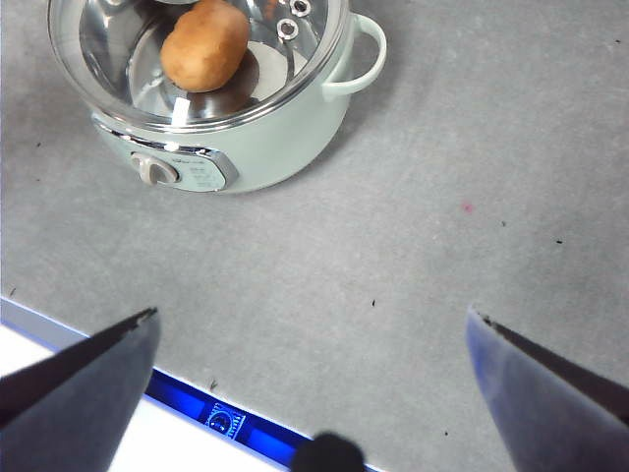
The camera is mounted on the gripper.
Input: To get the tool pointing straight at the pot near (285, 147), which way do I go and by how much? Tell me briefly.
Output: Roughly 3.1 cm left and 0.4 cm up.
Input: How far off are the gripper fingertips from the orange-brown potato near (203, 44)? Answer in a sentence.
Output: That's about 32.5 cm.
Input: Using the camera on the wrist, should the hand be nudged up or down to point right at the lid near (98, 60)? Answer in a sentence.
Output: Move up in the image.
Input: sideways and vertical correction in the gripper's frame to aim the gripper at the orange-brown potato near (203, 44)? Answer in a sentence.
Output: Shift 10.0 cm left and 8.6 cm up.
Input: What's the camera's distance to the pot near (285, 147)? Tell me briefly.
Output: 38.1 cm or so.
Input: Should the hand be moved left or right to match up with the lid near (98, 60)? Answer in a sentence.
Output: The answer is left.
